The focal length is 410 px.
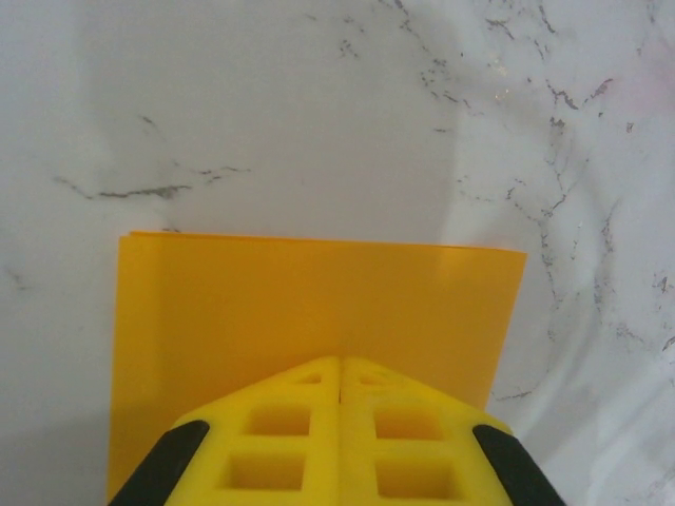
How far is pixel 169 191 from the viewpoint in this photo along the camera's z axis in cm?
6.6

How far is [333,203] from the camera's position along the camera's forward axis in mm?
82

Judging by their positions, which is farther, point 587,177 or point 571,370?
point 571,370

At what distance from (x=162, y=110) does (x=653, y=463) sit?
303 mm

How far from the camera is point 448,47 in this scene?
0.087 metres

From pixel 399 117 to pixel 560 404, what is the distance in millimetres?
132

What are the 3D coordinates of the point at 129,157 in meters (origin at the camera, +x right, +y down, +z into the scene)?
(-0.031, -0.014, 0.061)

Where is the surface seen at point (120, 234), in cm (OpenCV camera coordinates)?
(-3.3, -0.3, 6.3)

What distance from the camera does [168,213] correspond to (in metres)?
0.066

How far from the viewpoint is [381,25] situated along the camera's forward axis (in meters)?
0.077

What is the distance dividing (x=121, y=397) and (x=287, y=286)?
34mm

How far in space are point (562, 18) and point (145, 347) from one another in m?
0.121

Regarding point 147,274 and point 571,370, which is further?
point 571,370

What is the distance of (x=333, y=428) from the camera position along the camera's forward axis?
0.062 m

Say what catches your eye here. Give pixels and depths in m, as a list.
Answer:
- flat sheet [317, 296]: 0.085 m

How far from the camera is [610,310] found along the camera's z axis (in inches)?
6.16

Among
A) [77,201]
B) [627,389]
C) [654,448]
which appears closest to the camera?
[77,201]

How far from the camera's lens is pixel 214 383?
7.8 centimetres
